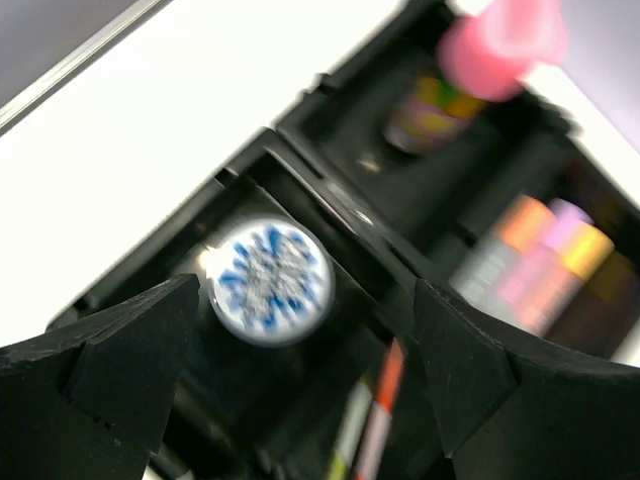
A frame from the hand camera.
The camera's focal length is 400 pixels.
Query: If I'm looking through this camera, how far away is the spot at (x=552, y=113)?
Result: It's roughly 24.9 centimeters from the lens.
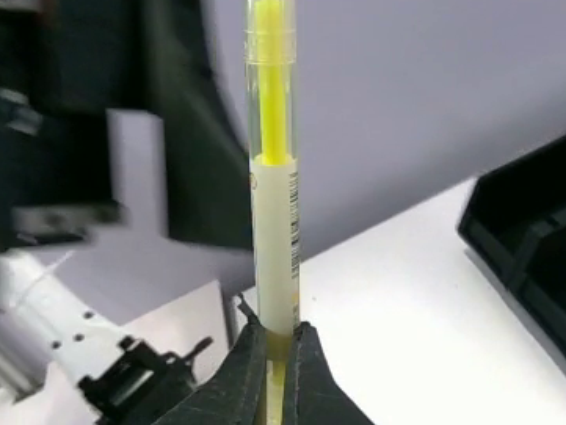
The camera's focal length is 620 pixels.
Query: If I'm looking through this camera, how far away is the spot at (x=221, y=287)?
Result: It's roughly 83.2 centimeters from the lens.
